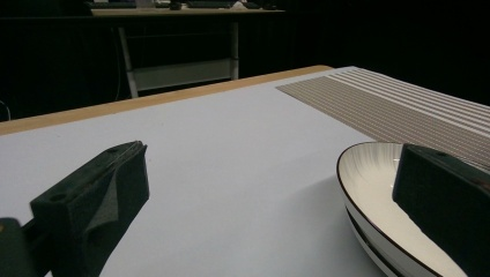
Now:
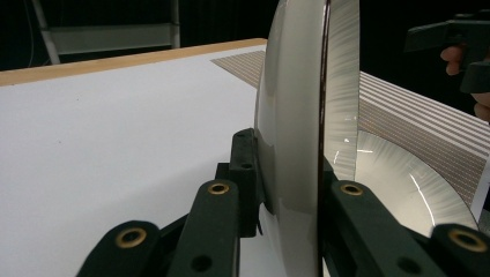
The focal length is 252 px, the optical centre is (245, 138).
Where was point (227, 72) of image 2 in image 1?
[291, 97]
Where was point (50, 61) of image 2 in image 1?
[131, 96]
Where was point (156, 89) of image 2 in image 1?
[227, 114]
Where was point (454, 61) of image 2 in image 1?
out of view
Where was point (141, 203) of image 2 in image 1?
[222, 218]
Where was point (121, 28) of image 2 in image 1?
[189, 65]
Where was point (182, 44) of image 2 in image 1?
[240, 76]
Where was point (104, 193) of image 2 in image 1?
[189, 206]
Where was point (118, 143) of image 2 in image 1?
[198, 162]
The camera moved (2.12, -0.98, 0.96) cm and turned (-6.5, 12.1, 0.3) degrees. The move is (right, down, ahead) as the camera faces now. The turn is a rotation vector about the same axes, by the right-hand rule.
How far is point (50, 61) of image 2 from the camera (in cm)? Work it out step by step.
Match in image 1: (131, 96)
Lens distortion: small
Without the rotation = (131, 96) rotated by (6.5, -12.1, -0.3) degrees = (54, 59)
Parallax in x = 54 − 50 = 4 px, too small to triangulate
Estimated depth ≈ 138.1 cm
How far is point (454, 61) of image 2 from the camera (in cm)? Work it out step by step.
Match in image 1: out of view, so can't triangulate
Estimated depth ≈ 23.6 cm
